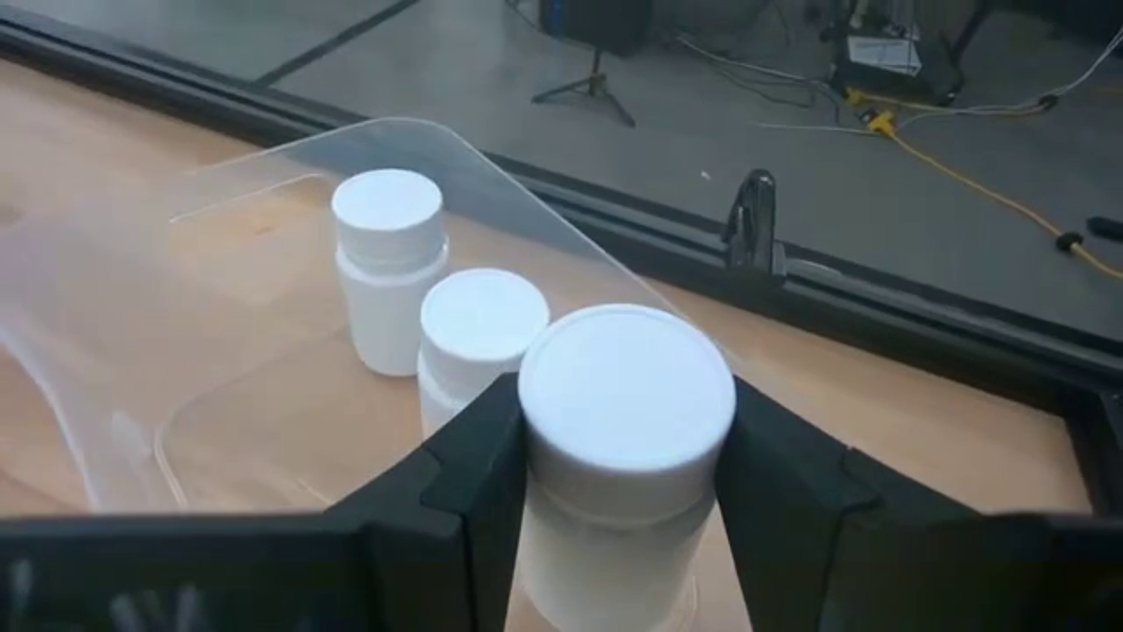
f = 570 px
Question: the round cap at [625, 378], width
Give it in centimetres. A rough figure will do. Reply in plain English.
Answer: The real width of the round cap at [625, 378] is roughly 3 cm.

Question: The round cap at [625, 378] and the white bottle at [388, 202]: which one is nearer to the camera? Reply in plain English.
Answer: Between the round cap at [625, 378] and the white bottle at [388, 202], the one more in the foreground is the round cap.

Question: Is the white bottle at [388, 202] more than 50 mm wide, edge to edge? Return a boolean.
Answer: False

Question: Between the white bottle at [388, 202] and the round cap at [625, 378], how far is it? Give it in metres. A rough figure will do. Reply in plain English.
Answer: The vector from the round cap at [625, 378] to the white bottle at [388, 202] has a length of 0.12 m.

